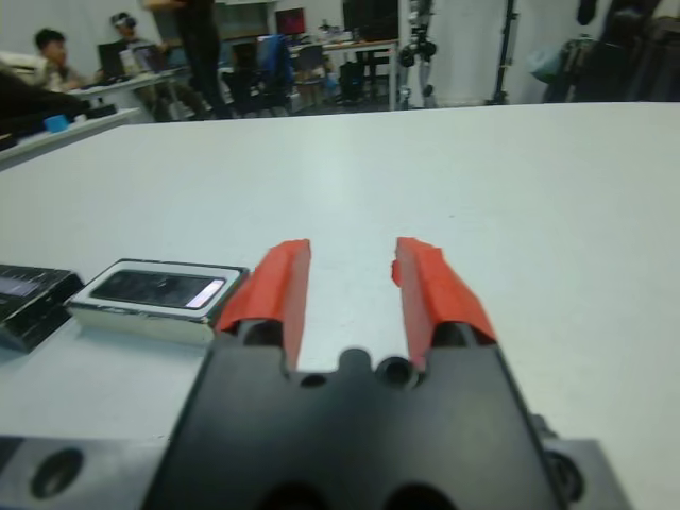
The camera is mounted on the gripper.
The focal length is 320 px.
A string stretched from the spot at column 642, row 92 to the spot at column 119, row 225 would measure 2145 mm.
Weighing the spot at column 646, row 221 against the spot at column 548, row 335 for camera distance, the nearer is the spot at column 548, row 335.
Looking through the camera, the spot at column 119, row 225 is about 326 mm away.
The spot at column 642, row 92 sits 1460 mm from the camera.
